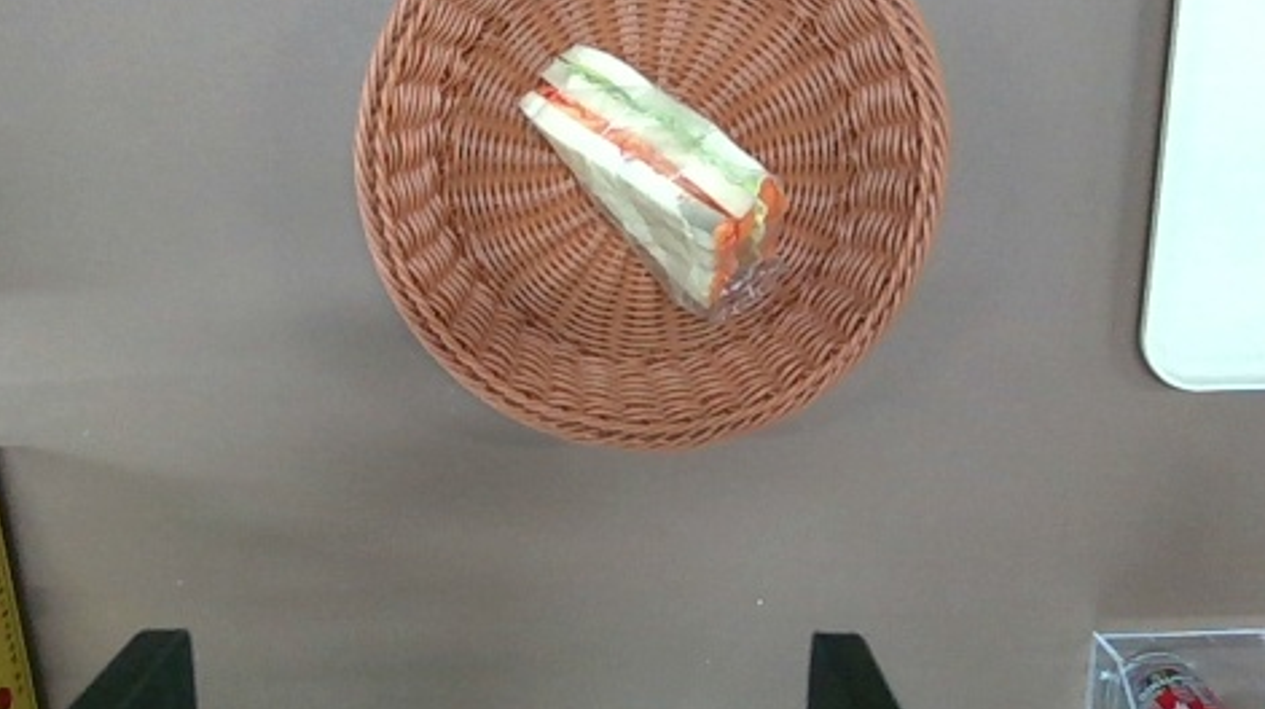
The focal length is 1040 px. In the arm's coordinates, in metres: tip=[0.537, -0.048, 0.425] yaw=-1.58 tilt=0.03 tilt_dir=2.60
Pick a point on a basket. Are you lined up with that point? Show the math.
Basket: pixel (500, 331)
Spot straight below the gripper: (572, 268)
Offset right in the image ≈ -0.039 m
Offset up in the image ≈ -0.033 m
Image right, in the arm's axes = (cos(yaw), sin(yaw)) = (cos(-1.58), sin(-1.58)) = (-0.009, -1.000)
Image up, in the arm's axes = (-sin(yaw), cos(yaw)) = (1.000, -0.009)
Move = offset right × image right + offset up × image up = -0.039 × (-0.009, -1.000) + (-0.033) × (1.000, -0.009) = (-0.033, 0.039) m
Target = tip + move = (0.537, -0.048) + (-0.033, 0.039) = (0.504, -0.009) m
Distance to move = √((-0.033)² + 0.039²) = 0.051 m
Lined up (within 0.02 m)? 0.051 ≥ 0.02, so no
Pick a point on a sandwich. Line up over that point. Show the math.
Sandwich: pixel (656, 170)
Spot straight below the gripper: (572, 268)
Offset right in the image ≈ 0.040 m
Offset up in the image ≈ 0.056 m
Image right, in the arm's axes = (cos(yaw), sin(yaw)) = (cos(-1.58), sin(-1.58)) = (-0.009, -1.000)
Image up, in the arm's axes = (-sin(yaw), cos(yaw)) = (1.000, -0.009)
Move = offset right × image right + offset up × image up = 0.040 × (-0.009, -1.000) + 0.056 × (1.000, -0.009) = (0.056, -0.041) m
Target = tip + move = (0.537, -0.048) + (0.056, -0.041) = (0.593, -0.089) m
Distance to move = √(0.056² + (-0.041)²) = 0.069 m
Lined up to begin with (within 0.02 m)? 0.069 ≥ 0.02, so no
